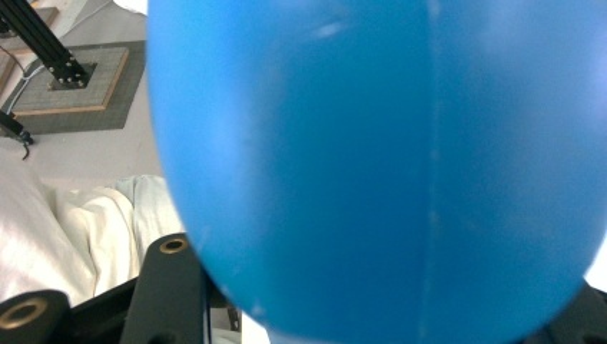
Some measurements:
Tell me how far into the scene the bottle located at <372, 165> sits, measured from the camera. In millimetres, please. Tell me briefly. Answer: The bottle located at <372, 165> lies at roughly 50 mm from the camera.
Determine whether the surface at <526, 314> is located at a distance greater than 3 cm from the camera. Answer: yes
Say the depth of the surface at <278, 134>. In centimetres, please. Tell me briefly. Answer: The surface at <278, 134> lies at roughly 5.0 cm from the camera.
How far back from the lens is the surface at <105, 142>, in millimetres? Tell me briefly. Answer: Seen from the camera, the surface at <105, 142> lies at a depth of 1213 mm.
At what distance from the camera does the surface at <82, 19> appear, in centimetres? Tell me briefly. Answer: The distance from the camera to the surface at <82, 19> is 168.8 cm.
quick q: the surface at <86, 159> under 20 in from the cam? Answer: no
